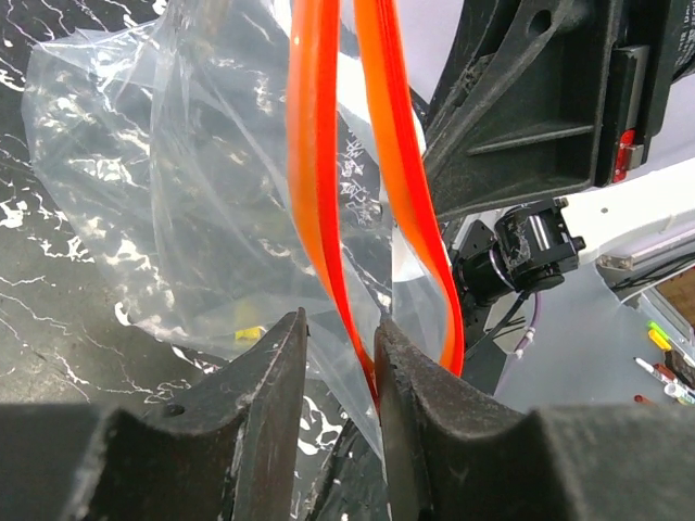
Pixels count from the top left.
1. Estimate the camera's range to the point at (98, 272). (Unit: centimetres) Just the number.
36.5
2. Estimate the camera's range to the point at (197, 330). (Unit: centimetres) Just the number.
37.8
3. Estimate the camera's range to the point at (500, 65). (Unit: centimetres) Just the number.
16.0
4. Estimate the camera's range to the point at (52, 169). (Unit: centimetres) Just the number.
36.8
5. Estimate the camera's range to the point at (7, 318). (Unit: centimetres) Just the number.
32.1
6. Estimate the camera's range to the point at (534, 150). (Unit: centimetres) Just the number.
18.1
